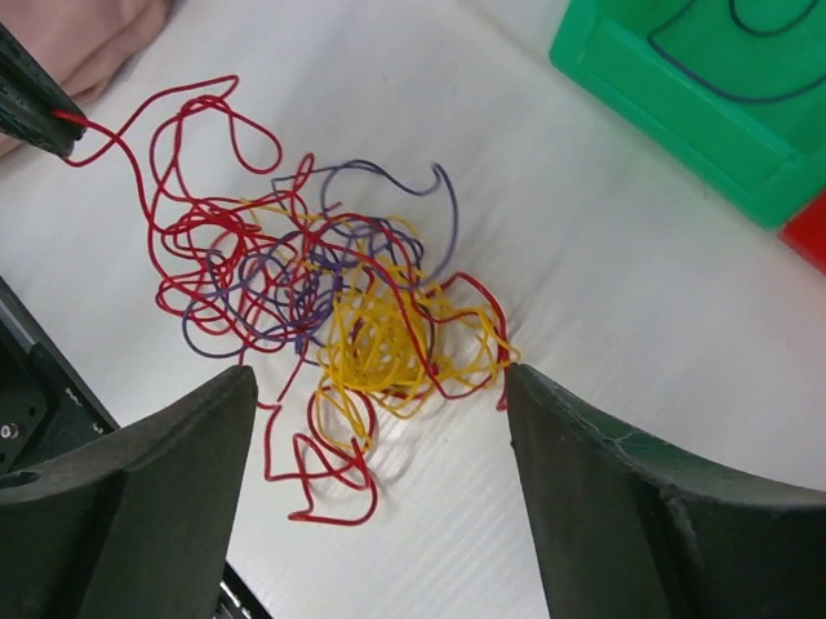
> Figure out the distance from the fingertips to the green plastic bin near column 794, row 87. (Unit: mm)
roughly 225 mm
